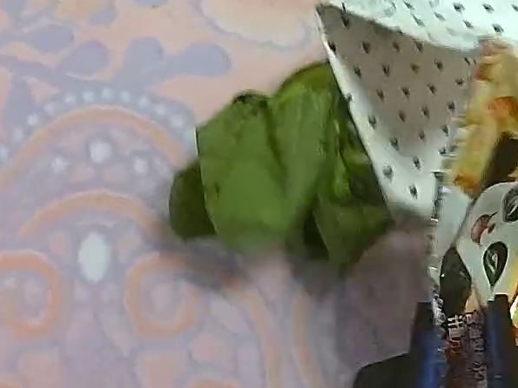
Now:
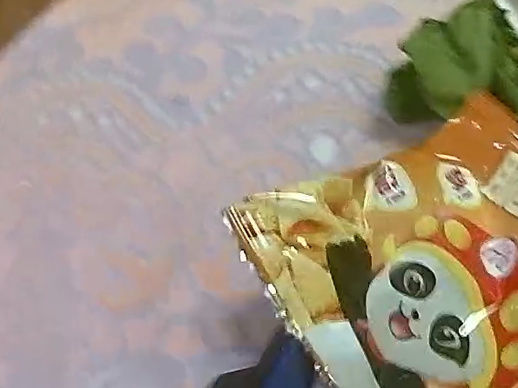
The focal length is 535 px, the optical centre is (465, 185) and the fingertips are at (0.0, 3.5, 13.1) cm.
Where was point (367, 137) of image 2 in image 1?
[147, 246]
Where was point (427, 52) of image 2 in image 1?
[226, 153]
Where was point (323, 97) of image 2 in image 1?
[107, 176]
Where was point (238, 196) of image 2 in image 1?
out of view
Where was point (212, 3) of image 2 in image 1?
[23, 11]
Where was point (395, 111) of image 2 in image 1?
[177, 224]
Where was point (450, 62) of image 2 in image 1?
[259, 166]
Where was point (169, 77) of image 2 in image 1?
out of view
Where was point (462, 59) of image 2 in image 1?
[276, 164]
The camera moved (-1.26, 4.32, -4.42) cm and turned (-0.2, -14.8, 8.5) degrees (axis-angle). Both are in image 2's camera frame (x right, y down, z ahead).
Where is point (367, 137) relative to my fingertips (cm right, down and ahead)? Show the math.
Same point in image 1: (147, 246)
Lens distortion: too large to triangulate
Depth by eye ~ 18.7 cm
Right of the camera = (x - centre x) * depth / focal length = (367 - 465) * 18.7 / 535 = -3.4 cm
Down from the camera = (y - centre y) * depth / focal length = (137 - 185) * 18.7 / 535 = -1.7 cm
Offset = (right, down, depth) - fingertips = (-3.4, -1.7, 18.7) - (0.0, 3.5, 13.1) = (-3.4, -5.2, 5.6) cm
If I closed now, would that point be between the fingertips? no
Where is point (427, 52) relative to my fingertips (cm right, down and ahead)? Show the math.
Same point in image 1: (226, 153)
Lens distortion: noticeable, but triangulation still works here
Without the rotation = (226, 153) rotated by (0.2, 14.8, -8.5) degrees = (375, 177)
Shift in y = 177 - 52 = 125 px
Pixels from centre = 177 - 185 = -8 px
Depth = (focal length * move down - pixels from centre * move ahead) / shift = (535 * 4.32 - (-8) * (-4.42)) / 125 = (2311.2 - 35.36) / 125 = 2275.84 / 125 = 18.2 cm
Right of the camera = (x - centre x) * depth / focal length = (427 - 465) * 18.2 / 535 = -1.3 cm
Down from the camera = (y - centre y) * depth / focal length = (52 - 185) * 18.2 / 535 = -4.5 cm
Offset = (right, down, depth) - fingertips = (-1.3, -4.5, 18.2) - (0.0, 3.5, 13.1) = (-1.3, -8.0, 5.1) cm
If I closed now, would that point be between the fingertips? no
